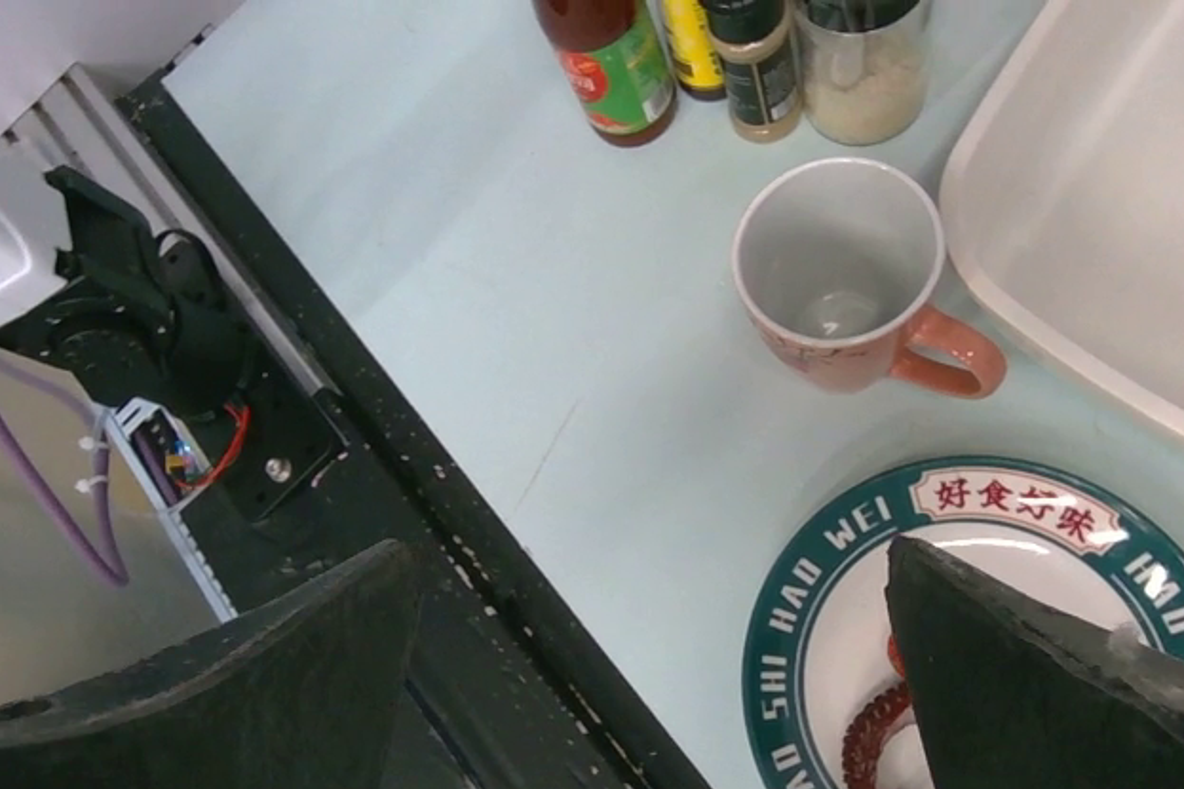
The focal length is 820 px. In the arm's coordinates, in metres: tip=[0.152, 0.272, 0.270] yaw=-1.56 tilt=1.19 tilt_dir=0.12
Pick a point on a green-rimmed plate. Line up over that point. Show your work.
Green-rimmed plate: at (1034, 523)
Spot straight below the gripper: (792, 641)
Gap right in the picture ≈ 0.109 m
Gap up in the picture ≈ 0.049 m
Picture right, in the arm's axes = (cos(yaw), sin(yaw)) = (cos(-1.56), sin(-1.56)) = (0.011, -1.000)
Picture up, in the arm's axes = (-sin(yaw), cos(yaw)) = (1.000, 0.011)
Move = gap right * picture right + gap up * picture up = 0.109 * (0.011, -1.000) + 0.049 * (1.000, 0.011) = (0.050, -0.108) m
Goal = tip + move = (0.152, 0.272) + (0.050, -0.108) = (0.202, 0.164) m
Length of the move = sqrt(0.050^2 + (-0.108)^2) = 0.119 m
Lined up already (within 0.02 m)? 0.119 >= 0.02, so no
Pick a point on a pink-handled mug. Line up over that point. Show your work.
Pink-handled mug: at (839, 255)
Spot straight below the gripper: (792, 641)
Gap right in the picture ≈ 0.034 m
Gap up in the picture ≈ 0.172 m
Picture right, in the arm's axes = (cos(yaw), sin(yaw)) = (cos(-1.56), sin(-1.56)) = (0.011, -1.000)
Picture up, in the arm's axes = (-sin(yaw), cos(yaw)) = (1.000, 0.011)
Move = gap right * picture right + gap up * picture up = 0.034 * (0.011, -1.000) + 0.172 * (1.000, 0.011) = (0.172, -0.032) m
Goal = tip + move = (0.152, 0.272) + (0.172, -0.032) = (0.324, 0.240) m
Length of the move = sqrt(0.172^2 + (-0.032)^2) = 0.175 m
Lined up already (within 0.02 m)? 0.175 >= 0.02, so no
